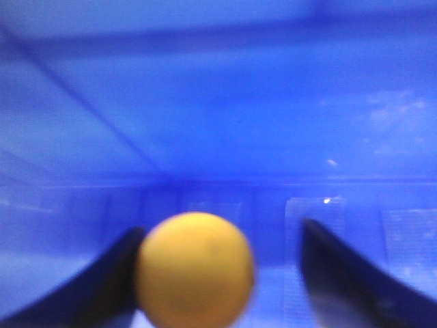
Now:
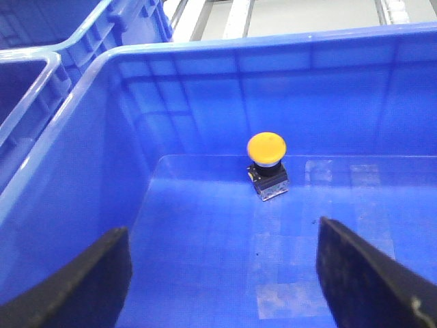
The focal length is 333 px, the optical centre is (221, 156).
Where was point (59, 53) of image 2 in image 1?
out of view
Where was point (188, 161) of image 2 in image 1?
[18, 215]
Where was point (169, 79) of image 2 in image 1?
out of view
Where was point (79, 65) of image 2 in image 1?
out of view
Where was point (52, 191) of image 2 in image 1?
out of view
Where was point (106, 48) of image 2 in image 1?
out of view
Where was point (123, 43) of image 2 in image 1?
out of view
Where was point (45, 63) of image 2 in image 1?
out of view
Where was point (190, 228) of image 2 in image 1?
out of view
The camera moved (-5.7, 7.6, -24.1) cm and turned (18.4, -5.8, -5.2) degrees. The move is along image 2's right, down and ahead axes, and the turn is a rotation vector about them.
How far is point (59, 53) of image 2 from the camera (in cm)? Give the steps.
In image 1: out of view, so can't triangulate
Estimated depth ≈ 34.7 cm
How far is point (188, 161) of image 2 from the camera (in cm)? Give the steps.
In image 1: (18, 215)
Lens distortion: small
Corrected for the turn = (18, 215) rotated by (-18.4, 5.8, 5.2) degrees = (34, 310)
Shift in x = 34 − 188 = -154 px
Pixels from centre = 34 − 221 = -187 px
Depth = (focal length × move right − pixels from centre × move ahead) ÷ shift = (333 × (-5.7) − (-187) × (-24.1)) ÷ (-154) = (-1898.1 − 4506.7) ÷ (-154) = -6404.8 ÷ (-154) = 41.6 cm
